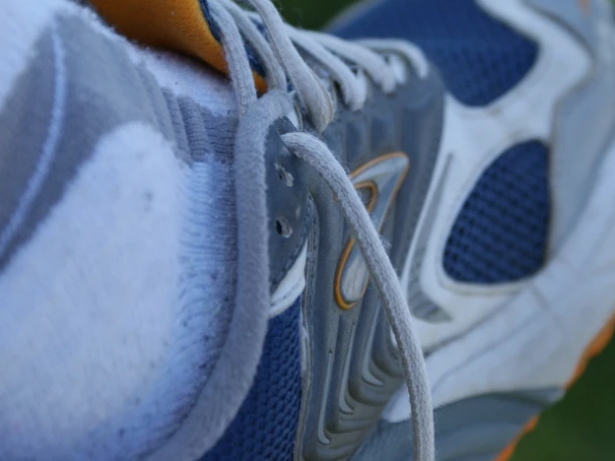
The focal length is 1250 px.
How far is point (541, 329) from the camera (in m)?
0.525
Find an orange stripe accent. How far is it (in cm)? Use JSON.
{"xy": [352, 242], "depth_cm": 39.2}
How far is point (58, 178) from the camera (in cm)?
30.9
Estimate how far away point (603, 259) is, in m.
0.548
